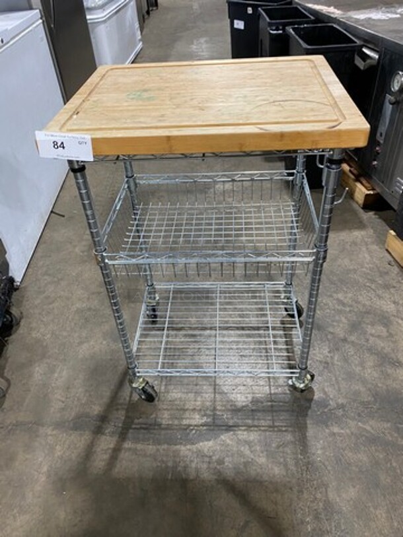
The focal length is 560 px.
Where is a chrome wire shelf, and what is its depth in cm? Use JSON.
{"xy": [209, 156], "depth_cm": 115.4}
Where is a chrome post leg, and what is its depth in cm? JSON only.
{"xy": [318, 266], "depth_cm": 128.8}
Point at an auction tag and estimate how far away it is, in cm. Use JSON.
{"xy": [64, 146], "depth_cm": 111.0}
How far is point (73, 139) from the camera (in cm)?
110.2
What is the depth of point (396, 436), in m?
1.489
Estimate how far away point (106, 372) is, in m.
1.725
